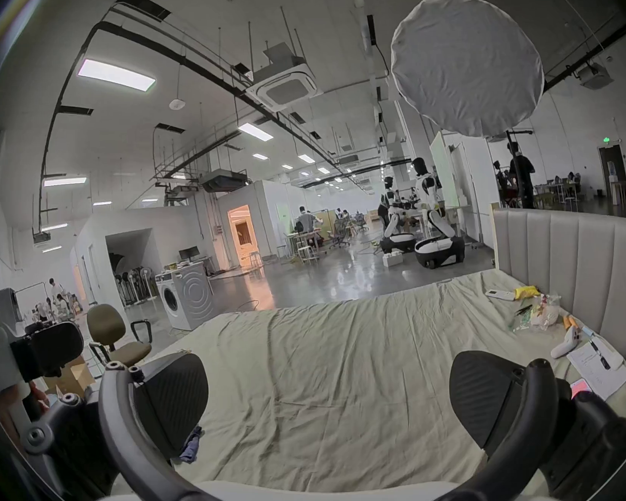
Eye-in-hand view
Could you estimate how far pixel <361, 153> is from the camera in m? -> 7.60
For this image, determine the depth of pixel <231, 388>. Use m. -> 0.64
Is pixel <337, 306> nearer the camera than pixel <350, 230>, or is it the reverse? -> pixel <337, 306>
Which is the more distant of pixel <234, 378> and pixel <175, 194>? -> pixel <175, 194>
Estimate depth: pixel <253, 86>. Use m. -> 2.66
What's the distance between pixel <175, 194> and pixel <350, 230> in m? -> 6.53
